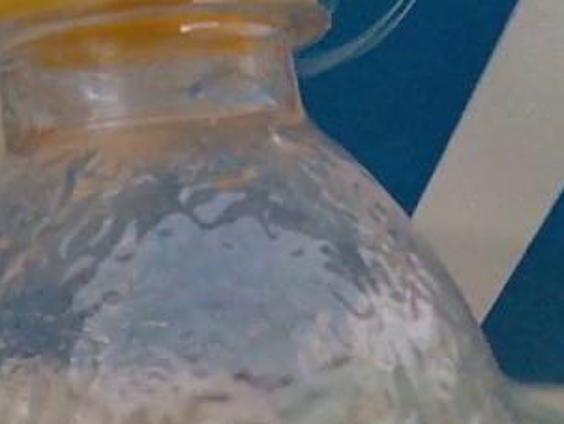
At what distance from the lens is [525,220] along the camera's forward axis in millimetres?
619

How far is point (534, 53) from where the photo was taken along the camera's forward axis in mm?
537

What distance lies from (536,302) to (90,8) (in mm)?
663

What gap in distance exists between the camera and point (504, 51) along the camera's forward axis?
528 millimetres

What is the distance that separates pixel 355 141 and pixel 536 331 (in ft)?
0.990

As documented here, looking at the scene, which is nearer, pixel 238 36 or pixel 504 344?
pixel 238 36

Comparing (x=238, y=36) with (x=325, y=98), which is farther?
(x=325, y=98)

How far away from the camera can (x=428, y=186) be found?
0.565 meters

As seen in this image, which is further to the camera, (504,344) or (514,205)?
(504,344)

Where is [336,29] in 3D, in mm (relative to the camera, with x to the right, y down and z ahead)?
(32, -111, 473)

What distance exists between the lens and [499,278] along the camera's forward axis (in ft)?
2.115

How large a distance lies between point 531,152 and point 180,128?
54.8 cm

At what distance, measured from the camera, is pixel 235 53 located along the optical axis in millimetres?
74

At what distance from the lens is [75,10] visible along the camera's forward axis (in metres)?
0.070

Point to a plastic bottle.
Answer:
(192,413)

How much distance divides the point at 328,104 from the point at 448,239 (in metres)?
0.170

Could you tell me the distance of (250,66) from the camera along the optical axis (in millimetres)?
75

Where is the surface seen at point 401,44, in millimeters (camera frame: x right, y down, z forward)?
(75, -106, 496)
